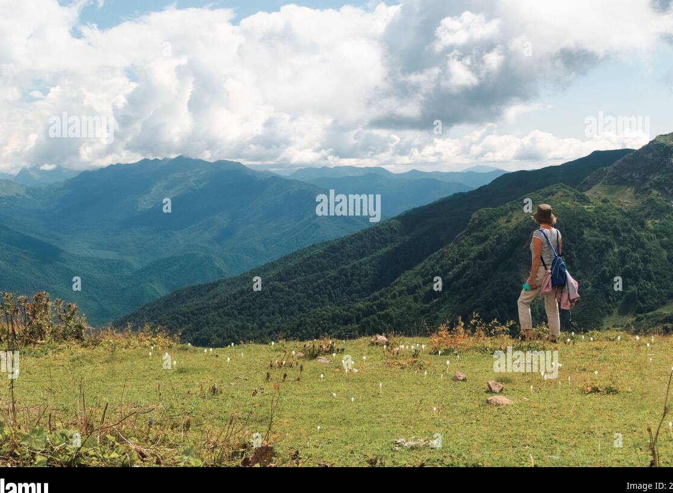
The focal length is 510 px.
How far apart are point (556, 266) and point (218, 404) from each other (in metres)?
7.91

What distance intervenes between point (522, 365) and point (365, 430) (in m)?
5.75

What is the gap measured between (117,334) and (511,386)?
13032 mm

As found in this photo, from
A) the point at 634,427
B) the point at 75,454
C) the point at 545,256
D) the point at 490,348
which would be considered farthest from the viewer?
the point at 490,348

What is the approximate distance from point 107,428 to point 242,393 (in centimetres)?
455

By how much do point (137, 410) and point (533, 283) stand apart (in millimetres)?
8747

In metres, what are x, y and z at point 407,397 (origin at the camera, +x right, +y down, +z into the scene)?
(1.34, 2.83, 9.69)

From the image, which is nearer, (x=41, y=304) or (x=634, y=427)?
(x=634, y=427)

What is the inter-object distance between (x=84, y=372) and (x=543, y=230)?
37.1 ft

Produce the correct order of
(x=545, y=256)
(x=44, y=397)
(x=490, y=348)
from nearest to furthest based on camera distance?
(x=44, y=397), (x=545, y=256), (x=490, y=348)

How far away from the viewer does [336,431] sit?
25.1 feet

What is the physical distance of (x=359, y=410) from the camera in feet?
29.2

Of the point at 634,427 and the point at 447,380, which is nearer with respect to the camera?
the point at 634,427

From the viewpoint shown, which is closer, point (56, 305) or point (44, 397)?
point (44, 397)

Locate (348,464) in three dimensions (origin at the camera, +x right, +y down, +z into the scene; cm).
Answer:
(14, 253, 604)

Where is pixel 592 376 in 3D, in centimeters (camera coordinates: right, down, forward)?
(525, 266, 1046)

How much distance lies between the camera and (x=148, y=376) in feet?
39.6

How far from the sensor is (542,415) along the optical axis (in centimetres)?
795

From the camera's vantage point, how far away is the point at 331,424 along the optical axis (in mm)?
8120

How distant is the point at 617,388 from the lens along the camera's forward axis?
921cm

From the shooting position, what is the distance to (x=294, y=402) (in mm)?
9538

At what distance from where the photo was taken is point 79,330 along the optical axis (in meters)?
17.1

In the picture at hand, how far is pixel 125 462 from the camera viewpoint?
5.38 metres
